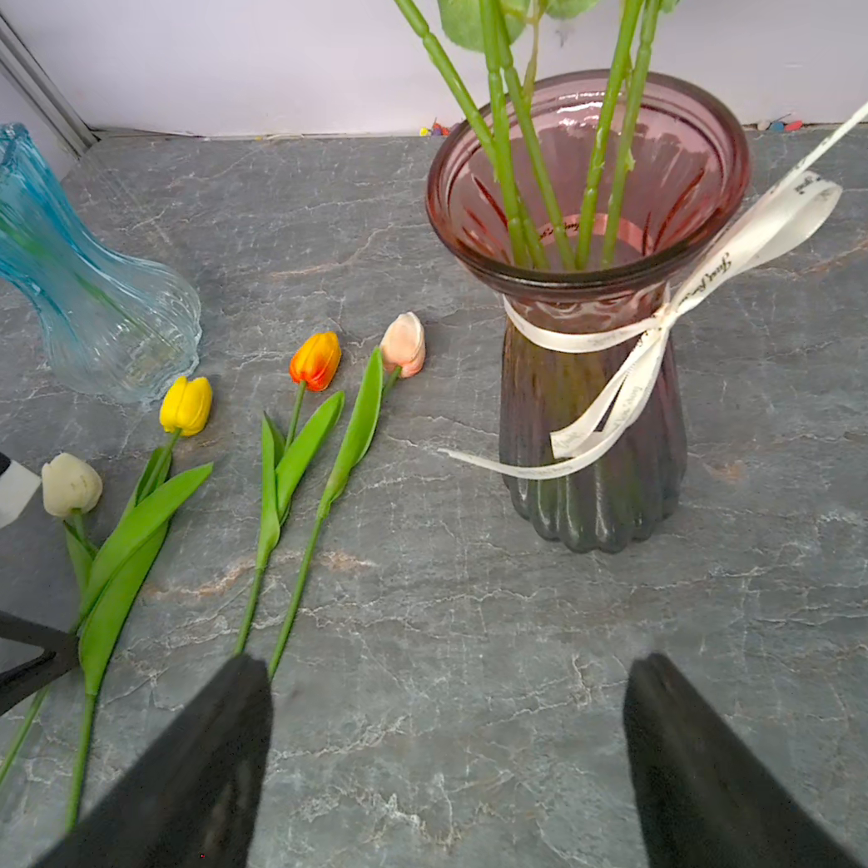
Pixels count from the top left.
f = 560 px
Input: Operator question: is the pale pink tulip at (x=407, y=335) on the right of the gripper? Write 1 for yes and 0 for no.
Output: 0
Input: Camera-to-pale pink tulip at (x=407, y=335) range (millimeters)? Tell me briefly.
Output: It's about 408 mm away.
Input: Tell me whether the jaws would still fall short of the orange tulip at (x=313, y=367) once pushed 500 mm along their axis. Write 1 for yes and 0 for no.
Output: 0
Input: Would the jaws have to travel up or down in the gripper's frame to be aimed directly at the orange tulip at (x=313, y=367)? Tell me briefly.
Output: Go down.
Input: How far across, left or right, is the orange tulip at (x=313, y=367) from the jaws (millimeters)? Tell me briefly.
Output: About 99 mm left.
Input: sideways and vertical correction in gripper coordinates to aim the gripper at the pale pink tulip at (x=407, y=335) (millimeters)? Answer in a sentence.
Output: It's 28 mm left and 72 mm down in the gripper's frame.
